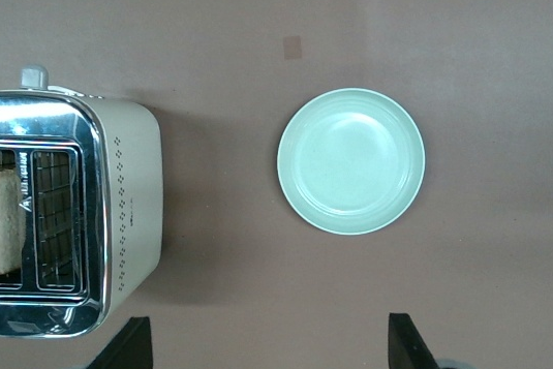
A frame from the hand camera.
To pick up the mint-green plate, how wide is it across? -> ~19.9cm
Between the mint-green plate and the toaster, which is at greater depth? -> the mint-green plate
